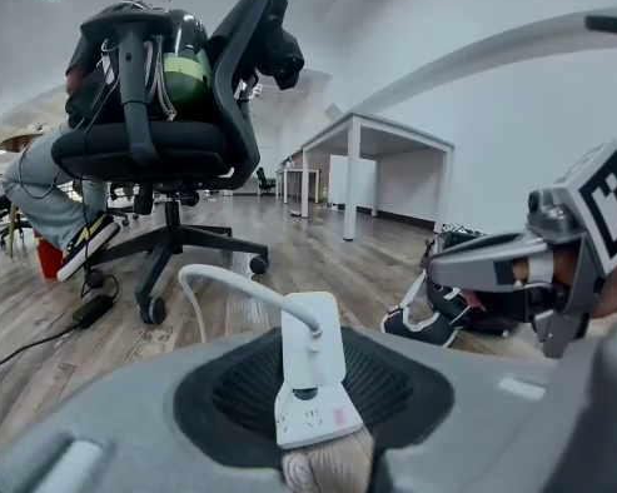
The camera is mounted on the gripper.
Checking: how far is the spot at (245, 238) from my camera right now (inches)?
43.5 in

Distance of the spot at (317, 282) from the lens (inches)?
24.0 in

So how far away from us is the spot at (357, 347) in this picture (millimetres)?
93 mm

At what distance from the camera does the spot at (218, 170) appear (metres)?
0.484 m

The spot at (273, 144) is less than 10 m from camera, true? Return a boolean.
True

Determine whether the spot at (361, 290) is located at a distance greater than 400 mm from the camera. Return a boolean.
True

